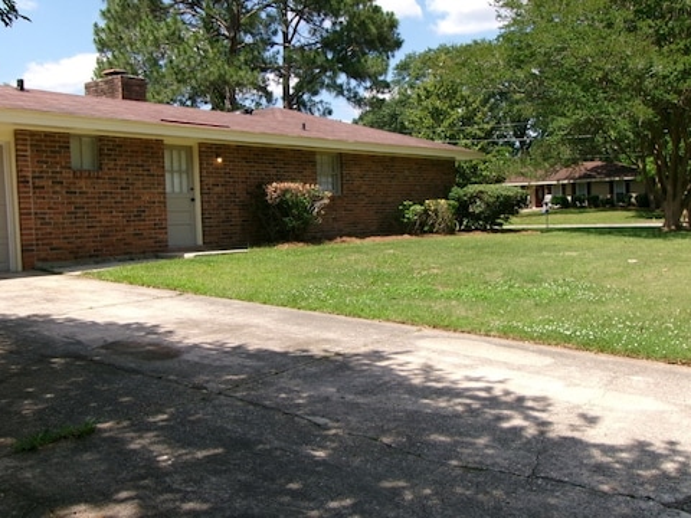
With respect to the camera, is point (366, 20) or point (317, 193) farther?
point (366, 20)

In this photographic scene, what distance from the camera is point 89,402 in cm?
426

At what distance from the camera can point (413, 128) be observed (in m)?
45.2

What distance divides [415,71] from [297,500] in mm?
41536

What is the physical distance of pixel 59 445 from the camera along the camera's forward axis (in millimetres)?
3539

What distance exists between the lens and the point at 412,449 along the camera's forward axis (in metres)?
3.58

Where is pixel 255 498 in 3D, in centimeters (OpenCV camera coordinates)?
(-40, 107, 298)

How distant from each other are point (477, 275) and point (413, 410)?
239 inches

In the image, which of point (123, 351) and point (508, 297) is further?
point (508, 297)

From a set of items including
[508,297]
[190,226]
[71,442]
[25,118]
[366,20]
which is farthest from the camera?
[366,20]

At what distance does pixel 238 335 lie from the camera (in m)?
6.30

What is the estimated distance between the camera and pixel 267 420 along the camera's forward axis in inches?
157

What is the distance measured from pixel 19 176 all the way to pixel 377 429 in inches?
369

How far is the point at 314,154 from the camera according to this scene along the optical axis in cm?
1716

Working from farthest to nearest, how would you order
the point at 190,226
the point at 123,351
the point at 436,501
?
the point at 190,226, the point at 123,351, the point at 436,501

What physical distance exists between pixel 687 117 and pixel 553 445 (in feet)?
58.2

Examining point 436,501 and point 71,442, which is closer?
point 436,501

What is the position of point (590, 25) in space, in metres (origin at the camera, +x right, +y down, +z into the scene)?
(6.39, -6.09, 17.45)

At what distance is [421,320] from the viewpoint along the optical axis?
23.0ft

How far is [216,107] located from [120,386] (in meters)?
29.1

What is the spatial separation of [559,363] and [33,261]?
912 cm

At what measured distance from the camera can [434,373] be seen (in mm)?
5082

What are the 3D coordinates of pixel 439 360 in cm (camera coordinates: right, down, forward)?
(77, 83, 548)
